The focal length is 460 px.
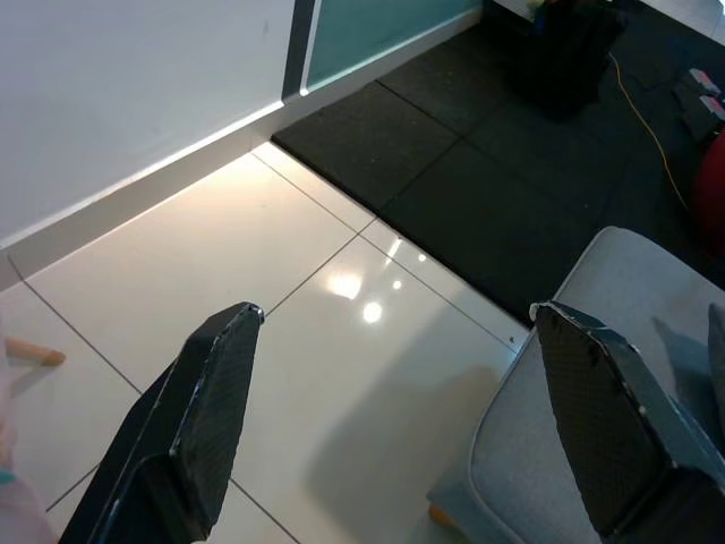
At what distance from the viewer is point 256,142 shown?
1188mm

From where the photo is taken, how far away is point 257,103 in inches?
43.77

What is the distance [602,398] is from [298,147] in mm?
1225

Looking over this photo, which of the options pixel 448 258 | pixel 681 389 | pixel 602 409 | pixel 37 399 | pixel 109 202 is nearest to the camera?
pixel 602 409

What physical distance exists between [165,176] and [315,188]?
0.36m

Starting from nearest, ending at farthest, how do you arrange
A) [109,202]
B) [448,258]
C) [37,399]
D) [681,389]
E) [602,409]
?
[602,409], [681,389], [37,399], [109,202], [448,258]

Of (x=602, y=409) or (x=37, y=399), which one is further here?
(x=37, y=399)

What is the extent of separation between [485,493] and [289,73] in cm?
100.5

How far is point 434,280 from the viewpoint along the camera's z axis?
110.3cm

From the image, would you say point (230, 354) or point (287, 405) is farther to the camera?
point (287, 405)

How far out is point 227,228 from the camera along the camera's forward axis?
3.446 ft

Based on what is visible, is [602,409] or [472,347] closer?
[602,409]

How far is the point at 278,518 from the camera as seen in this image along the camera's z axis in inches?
29.44

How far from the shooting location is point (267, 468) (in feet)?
2.57

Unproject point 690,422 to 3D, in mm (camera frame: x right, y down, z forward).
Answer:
(50, 23, 70)

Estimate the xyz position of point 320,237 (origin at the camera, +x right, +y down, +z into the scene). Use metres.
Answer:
(-0.097, -0.076, 1.101)

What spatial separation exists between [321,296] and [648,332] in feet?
1.98

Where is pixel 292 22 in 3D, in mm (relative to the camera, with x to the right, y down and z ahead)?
(-150, -545, 1024)

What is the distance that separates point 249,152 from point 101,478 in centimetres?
122.0

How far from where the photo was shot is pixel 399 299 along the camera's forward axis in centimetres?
104.6

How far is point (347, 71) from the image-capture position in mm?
1339

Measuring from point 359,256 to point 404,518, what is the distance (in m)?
0.55

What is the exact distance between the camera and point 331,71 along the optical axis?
1.28 meters
